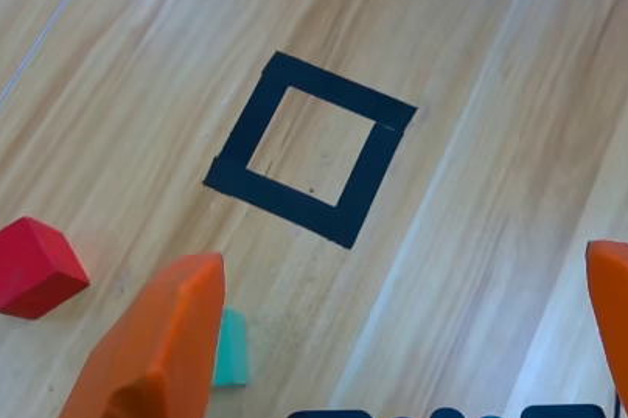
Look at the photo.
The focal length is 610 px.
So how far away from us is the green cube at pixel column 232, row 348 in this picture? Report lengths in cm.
33.6
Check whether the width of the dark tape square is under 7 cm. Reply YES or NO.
NO
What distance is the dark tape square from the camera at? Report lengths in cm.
38.7
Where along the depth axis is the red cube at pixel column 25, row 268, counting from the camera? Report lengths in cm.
33.3
